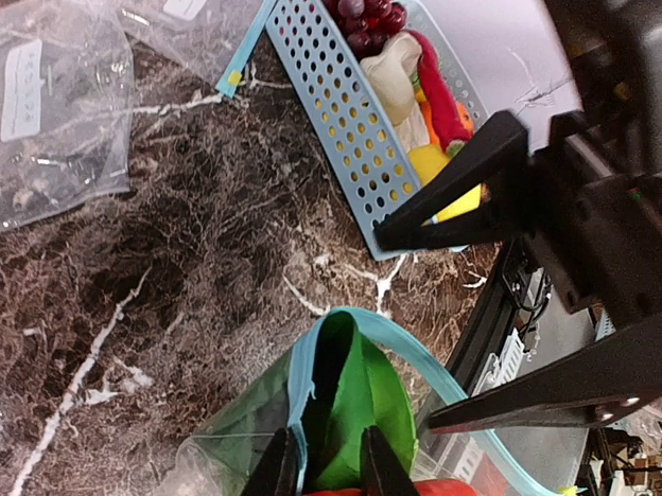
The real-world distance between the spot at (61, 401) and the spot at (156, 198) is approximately 0.14 m.
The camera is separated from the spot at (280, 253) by 0.27 m.
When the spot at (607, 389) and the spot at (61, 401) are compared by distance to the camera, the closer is the spot at (607, 389).
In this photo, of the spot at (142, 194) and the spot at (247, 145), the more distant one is the spot at (247, 145).
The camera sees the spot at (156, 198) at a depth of 0.22 m.
